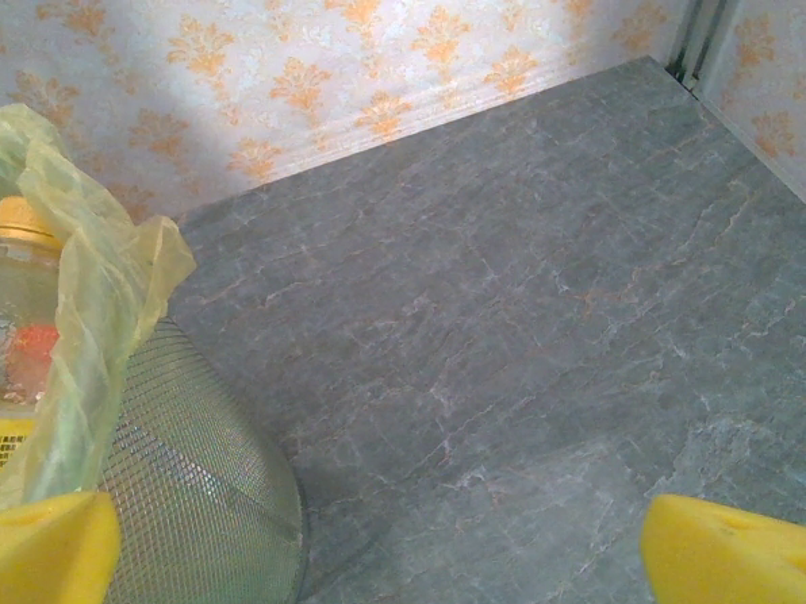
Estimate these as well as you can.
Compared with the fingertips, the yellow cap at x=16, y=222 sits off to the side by 142 mm to the left.
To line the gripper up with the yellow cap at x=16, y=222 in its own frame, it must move 17 mm up.
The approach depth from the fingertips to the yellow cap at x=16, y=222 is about 133 mm.
